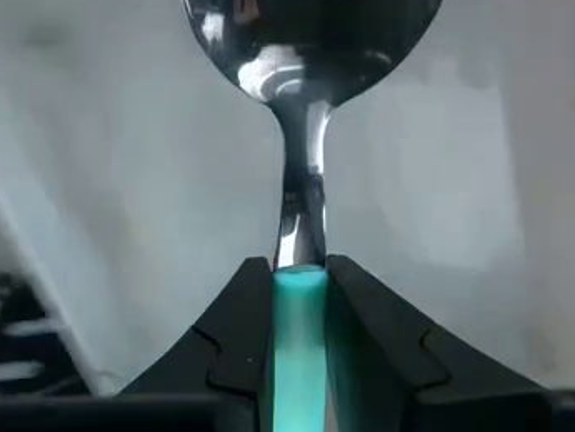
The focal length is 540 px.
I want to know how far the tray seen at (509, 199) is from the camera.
about 17.4cm
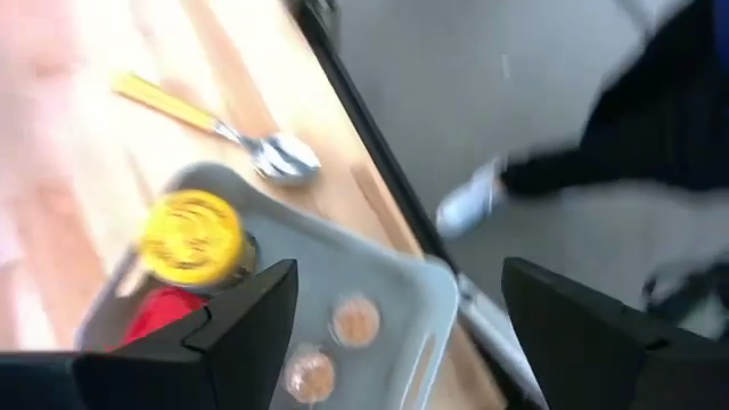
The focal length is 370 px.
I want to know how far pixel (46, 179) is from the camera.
about 28.6cm
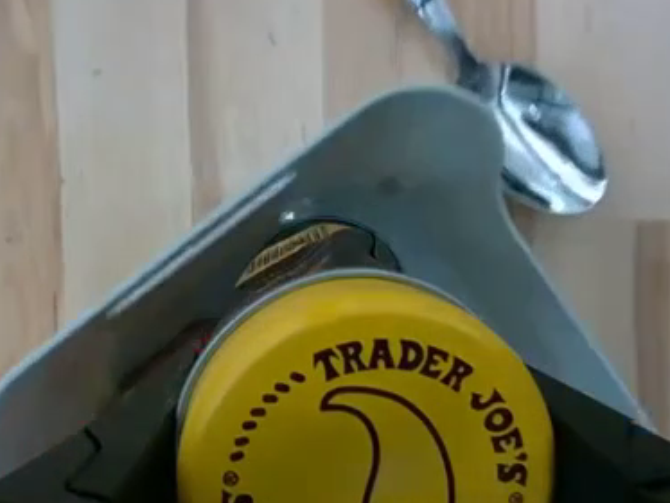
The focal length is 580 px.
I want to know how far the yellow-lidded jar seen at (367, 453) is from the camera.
about 7.0cm
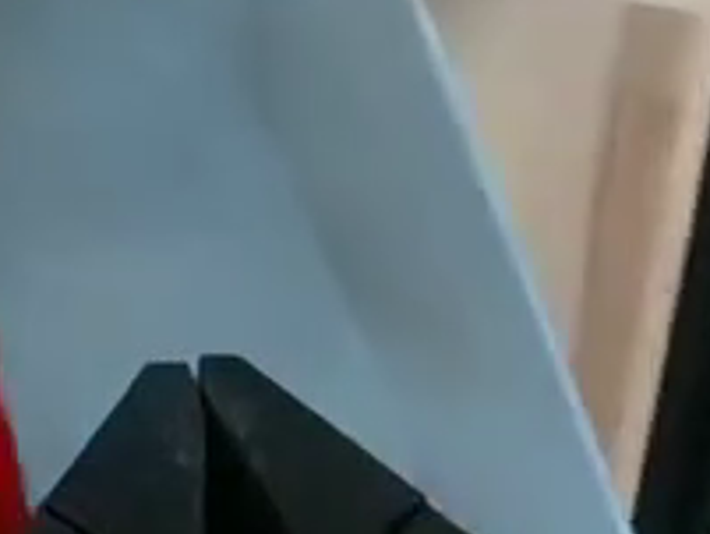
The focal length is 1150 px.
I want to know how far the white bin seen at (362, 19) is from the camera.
about 14.1cm
